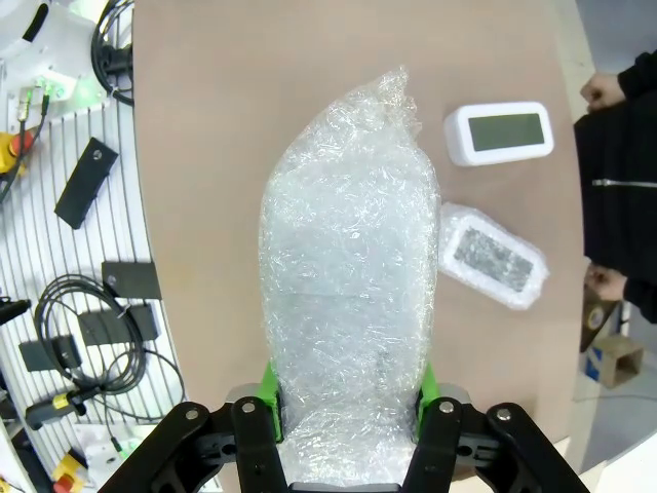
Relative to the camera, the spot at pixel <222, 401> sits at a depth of 46.0 centimetres.
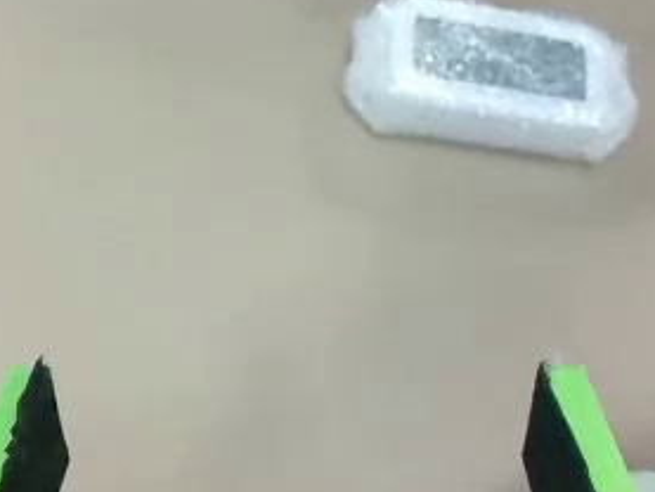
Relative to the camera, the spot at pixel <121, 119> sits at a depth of 51.0 centimetres.
